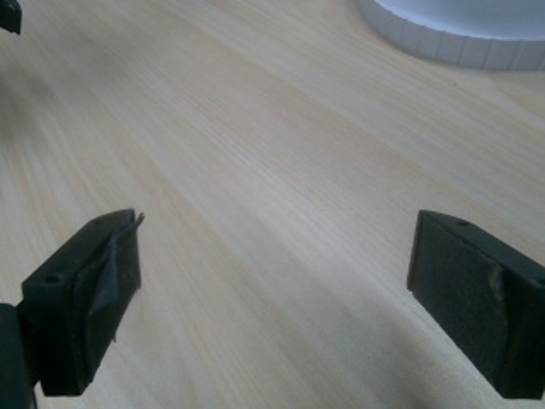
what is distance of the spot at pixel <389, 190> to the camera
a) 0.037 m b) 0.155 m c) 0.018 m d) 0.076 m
b
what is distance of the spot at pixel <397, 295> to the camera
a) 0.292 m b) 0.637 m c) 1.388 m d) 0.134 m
d
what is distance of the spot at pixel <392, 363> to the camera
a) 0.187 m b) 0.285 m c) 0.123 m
c
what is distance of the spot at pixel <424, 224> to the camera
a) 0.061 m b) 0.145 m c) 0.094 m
c
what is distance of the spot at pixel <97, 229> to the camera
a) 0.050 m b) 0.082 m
b
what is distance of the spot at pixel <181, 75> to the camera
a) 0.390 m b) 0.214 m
b
